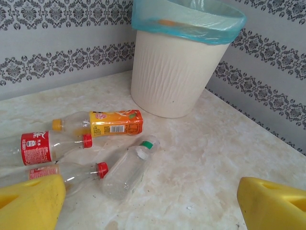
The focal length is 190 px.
**Question:** distance from camera to the red cap at (x=102, y=170) (millimeters)?
**Answer:** 352 mm

**Question:** distance from camera to the bin at (x=176, y=76) (millimeters)?
**Answer:** 476 mm

**Question:** distance from camera to the green cap at (x=147, y=144) (millimeters)?
**Answer:** 416 mm

